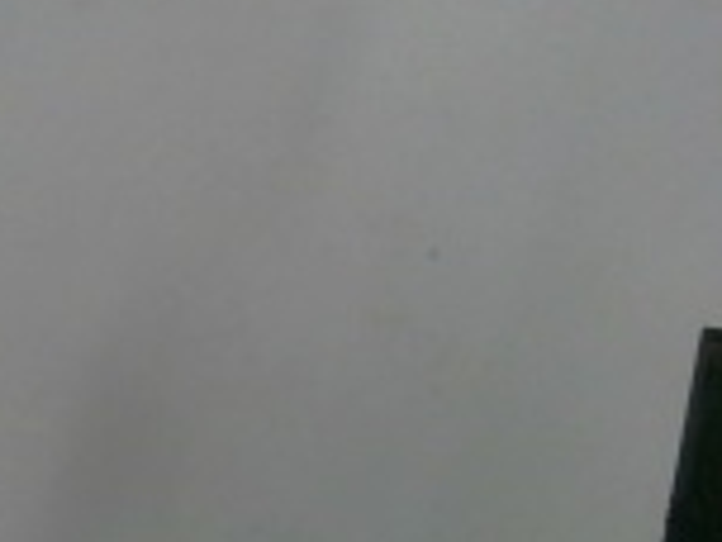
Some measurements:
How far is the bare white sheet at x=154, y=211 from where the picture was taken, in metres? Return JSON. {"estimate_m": 0.207}
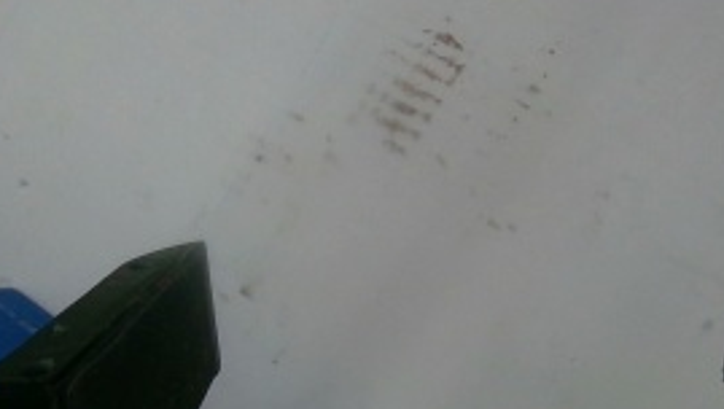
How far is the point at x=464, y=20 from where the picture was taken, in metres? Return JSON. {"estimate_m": 0.324}
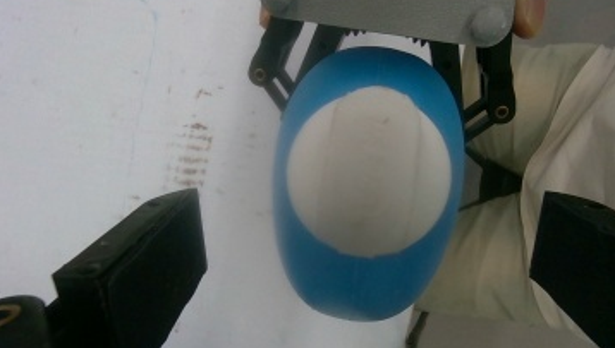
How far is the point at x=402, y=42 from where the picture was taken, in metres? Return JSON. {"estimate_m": 0.354}
